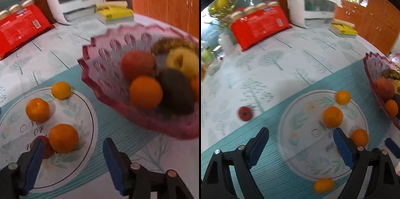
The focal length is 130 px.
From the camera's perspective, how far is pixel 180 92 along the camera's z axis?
0.15 metres

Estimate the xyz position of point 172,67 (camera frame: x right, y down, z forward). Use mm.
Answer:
(129, -54, 198)

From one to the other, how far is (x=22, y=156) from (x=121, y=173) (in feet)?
0.23

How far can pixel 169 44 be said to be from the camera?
227mm

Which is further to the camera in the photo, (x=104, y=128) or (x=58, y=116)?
(x=58, y=116)

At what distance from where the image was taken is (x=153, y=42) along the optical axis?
0.27 metres

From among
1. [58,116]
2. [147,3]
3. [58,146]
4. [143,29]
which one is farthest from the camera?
[147,3]

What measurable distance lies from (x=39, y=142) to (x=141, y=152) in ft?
0.41

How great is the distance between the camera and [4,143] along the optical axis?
0.588 feet

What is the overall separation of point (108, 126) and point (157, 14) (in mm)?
2060

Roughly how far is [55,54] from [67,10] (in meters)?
0.27

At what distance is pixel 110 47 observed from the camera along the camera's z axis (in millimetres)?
246

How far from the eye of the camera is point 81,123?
0.20 m

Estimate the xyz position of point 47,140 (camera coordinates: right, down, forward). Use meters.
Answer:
(-0.068, 0.054, 0.161)

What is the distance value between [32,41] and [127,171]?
1.919 ft

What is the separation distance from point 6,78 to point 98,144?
1.102 ft

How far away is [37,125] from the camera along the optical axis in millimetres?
200

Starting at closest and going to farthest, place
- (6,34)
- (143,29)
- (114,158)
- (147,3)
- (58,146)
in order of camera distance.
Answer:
1. (114,158)
2. (58,146)
3. (143,29)
4. (6,34)
5. (147,3)

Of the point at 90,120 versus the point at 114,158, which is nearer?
the point at 114,158

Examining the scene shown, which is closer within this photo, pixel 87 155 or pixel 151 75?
pixel 87 155

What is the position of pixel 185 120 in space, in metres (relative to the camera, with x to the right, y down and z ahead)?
(0.113, 0.025, 0.142)

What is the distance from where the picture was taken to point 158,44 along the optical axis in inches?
9.40

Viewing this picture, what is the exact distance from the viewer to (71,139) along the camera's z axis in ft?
0.50
